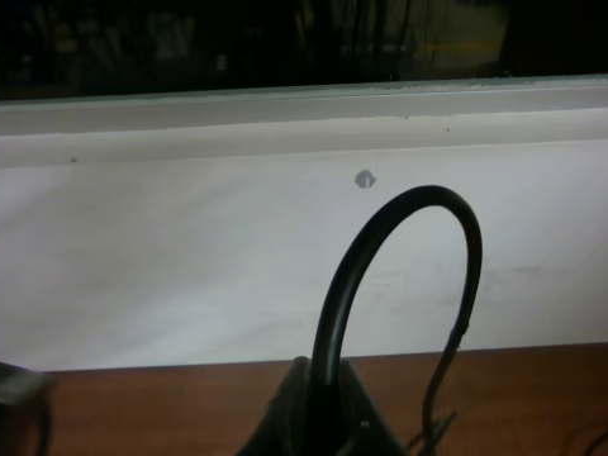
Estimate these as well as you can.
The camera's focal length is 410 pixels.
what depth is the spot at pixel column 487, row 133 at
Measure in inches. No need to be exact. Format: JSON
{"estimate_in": 13}
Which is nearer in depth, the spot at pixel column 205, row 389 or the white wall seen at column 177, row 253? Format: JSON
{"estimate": "white wall seen at column 177, row 253"}
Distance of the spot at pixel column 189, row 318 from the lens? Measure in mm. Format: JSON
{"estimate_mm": 509}
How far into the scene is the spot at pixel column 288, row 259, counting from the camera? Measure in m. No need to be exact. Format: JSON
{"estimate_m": 0.43}
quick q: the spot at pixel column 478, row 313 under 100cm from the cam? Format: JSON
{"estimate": true}
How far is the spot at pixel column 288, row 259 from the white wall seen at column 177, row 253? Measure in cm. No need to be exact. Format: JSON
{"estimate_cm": 11}
